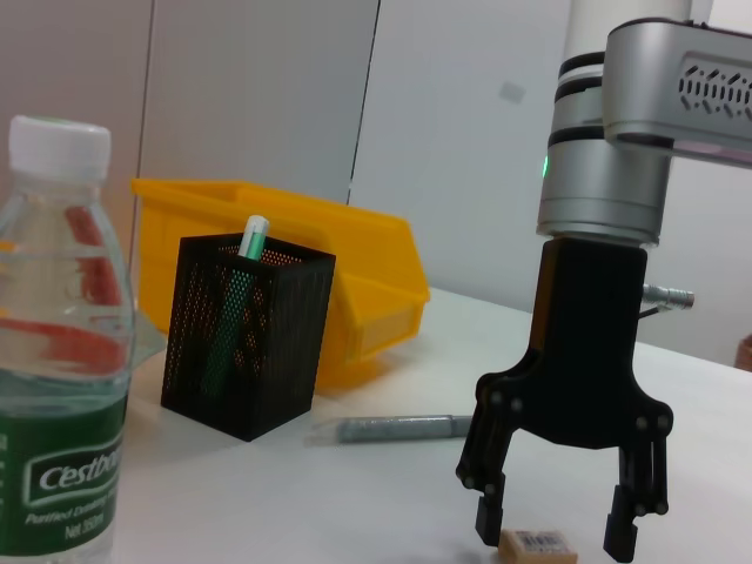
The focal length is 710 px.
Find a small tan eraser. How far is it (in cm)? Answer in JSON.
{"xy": [537, 545], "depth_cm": 34.3}
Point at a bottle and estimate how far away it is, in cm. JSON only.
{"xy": [58, 387], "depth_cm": 23.7}
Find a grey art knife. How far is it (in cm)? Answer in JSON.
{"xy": [394, 431], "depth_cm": 46.0}
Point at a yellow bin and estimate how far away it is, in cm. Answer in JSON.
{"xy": [353, 259], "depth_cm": 63.2}
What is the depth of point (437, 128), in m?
0.956
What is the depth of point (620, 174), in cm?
30.5
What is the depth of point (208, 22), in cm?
69.8
